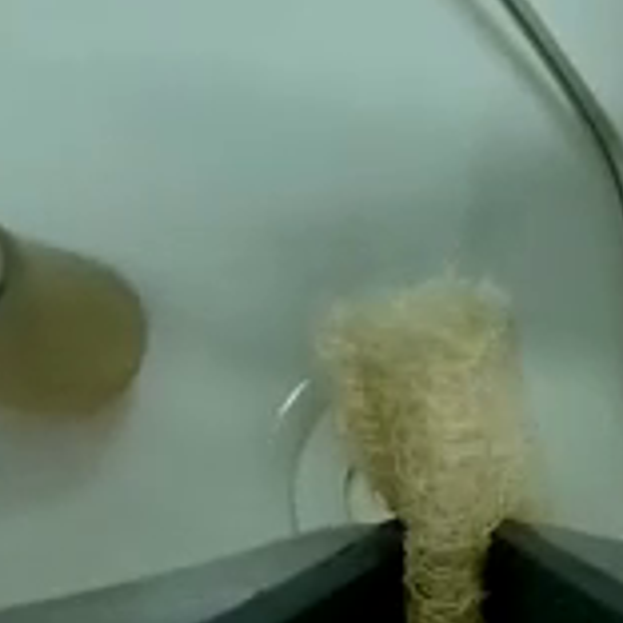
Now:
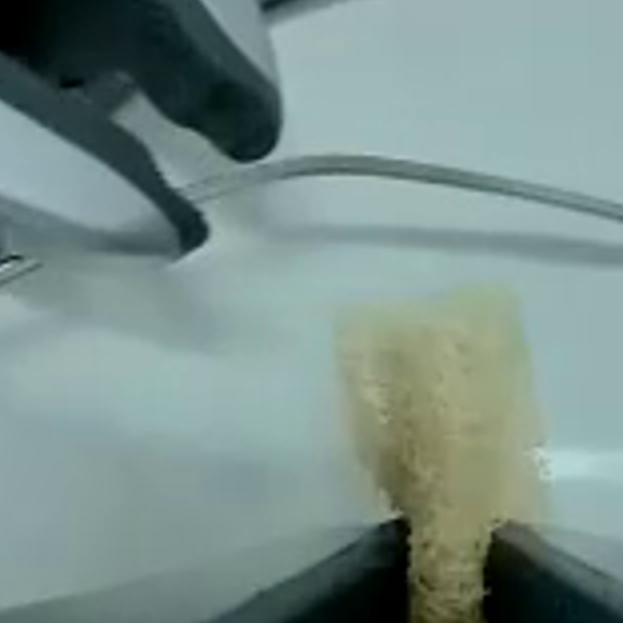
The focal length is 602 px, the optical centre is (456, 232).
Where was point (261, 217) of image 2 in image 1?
out of view
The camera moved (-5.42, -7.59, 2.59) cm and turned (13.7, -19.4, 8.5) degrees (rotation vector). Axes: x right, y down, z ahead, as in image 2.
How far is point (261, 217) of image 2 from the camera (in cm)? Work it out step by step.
Match in image 1: out of view, so can't triangulate
Depth ≈ 17.3 cm
